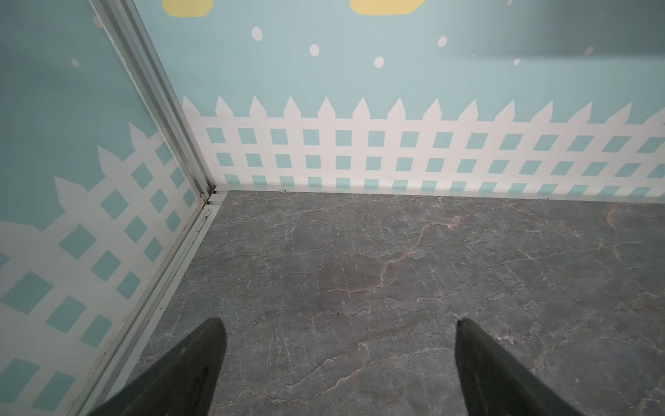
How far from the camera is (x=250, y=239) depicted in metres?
0.383

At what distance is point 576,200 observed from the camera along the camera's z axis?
1.432 ft

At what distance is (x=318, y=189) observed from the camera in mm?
495

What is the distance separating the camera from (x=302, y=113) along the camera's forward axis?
401 millimetres

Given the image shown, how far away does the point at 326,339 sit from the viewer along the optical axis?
281 mm

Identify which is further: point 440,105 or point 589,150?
point 589,150

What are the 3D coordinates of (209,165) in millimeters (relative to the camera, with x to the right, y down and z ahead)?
(-264, -70, 479)

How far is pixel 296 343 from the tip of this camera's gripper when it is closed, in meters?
0.218

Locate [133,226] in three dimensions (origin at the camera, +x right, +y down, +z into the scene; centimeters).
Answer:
(-30.9, 3.6, 35.2)

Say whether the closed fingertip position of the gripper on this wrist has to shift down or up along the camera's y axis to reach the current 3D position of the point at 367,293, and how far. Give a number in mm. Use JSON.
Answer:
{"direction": "down", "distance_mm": 67}

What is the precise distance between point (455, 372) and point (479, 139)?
34.5 cm

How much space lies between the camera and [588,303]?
1.006ft

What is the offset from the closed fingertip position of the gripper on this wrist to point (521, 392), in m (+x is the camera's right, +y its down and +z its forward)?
(0.049, -0.004, -0.033)

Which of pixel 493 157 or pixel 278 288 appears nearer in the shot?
pixel 278 288

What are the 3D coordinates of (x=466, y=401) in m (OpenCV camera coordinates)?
(0.049, 0.071, 0.088)

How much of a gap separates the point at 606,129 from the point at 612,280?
0.777 feet

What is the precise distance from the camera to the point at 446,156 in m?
0.441

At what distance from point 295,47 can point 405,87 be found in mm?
176

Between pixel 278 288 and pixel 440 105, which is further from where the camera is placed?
pixel 440 105

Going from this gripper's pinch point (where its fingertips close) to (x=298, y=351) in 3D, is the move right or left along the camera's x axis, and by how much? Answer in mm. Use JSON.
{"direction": "left", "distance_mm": 45}

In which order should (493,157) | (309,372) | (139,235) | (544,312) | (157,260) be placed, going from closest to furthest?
(309,372) < (544,312) < (139,235) < (157,260) < (493,157)

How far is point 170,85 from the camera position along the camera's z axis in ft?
1.242

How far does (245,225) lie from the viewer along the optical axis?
0.403 meters

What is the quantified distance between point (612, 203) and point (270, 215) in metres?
0.631

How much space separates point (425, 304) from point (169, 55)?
19.83 inches

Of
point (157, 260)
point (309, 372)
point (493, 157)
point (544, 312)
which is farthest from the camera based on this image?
point (493, 157)

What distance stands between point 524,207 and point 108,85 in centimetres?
67.7
